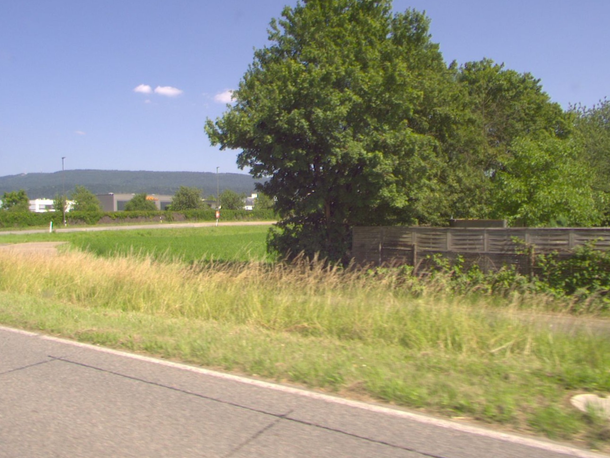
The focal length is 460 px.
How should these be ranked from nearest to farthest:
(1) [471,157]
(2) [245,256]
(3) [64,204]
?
(1) [471,157] < (2) [245,256] < (3) [64,204]

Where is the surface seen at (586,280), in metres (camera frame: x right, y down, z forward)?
(6.93, 1.22, 11.86)

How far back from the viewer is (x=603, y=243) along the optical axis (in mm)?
11760

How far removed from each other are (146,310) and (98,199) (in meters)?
76.2

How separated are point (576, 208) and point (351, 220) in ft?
28.5

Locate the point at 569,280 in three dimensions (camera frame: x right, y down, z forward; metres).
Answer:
(6.61, 1.25, 12.00)

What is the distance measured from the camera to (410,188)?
1483cm

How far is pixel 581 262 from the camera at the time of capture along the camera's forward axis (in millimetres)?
11916

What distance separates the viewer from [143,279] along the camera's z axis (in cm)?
923

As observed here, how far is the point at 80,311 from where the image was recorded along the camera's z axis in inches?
304

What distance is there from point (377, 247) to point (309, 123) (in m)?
4.47

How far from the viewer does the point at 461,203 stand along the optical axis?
64.1ft

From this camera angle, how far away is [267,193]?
49.6ft

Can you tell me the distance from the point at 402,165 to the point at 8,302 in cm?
1098

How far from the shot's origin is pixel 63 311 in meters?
7.69

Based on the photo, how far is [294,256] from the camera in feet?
52.0

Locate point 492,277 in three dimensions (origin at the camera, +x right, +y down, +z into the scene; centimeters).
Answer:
(506, 125, 1291)

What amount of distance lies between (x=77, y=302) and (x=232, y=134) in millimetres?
5708

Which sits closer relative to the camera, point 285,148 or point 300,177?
point 285,148

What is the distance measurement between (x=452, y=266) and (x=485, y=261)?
0.90 metres

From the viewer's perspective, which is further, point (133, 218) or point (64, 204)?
point (133, 218)

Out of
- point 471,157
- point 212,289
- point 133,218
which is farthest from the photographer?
point 133,218

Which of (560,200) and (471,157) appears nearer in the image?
(560,200)
